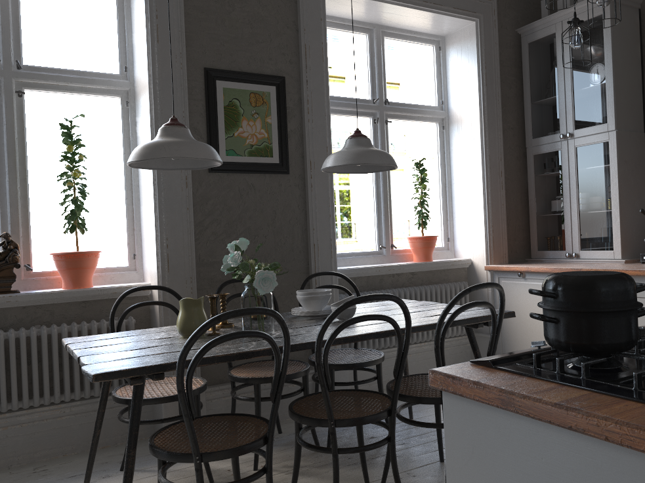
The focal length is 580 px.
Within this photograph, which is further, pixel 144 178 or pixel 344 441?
pixel 144 178

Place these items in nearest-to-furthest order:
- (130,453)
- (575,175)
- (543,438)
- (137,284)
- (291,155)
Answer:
(543,438) → (130,453) → (137,284) → (291,155) → (575,175)

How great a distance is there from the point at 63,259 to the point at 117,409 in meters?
0.90

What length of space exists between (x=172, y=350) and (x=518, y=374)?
1.47 m

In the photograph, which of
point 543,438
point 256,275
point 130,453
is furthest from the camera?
point 256,275

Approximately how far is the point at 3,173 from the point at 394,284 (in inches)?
103

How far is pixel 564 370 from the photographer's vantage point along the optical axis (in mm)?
1046

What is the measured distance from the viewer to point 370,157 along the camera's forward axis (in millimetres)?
2680

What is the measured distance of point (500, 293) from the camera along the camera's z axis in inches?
94.9

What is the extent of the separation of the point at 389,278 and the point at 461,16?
209cm

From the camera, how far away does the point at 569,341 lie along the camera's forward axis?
1051 millimetres

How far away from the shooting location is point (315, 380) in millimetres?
3258

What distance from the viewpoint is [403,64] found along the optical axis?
9.06 metres

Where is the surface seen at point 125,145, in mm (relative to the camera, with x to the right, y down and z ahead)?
(-1202, -590, 3610)

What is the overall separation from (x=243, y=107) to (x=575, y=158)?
8.10 ft

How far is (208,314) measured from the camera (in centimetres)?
344

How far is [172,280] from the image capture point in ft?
10.9

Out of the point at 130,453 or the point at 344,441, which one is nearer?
the point at 130,453

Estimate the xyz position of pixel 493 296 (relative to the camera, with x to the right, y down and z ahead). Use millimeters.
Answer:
(1321, 425, 4433)

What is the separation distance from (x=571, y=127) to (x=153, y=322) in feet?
10.7

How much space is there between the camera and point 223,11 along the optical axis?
3.51 metres

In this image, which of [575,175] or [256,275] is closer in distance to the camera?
[256,275]

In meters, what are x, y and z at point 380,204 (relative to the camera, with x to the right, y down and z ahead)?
(0.45, -0.29, 4.51)
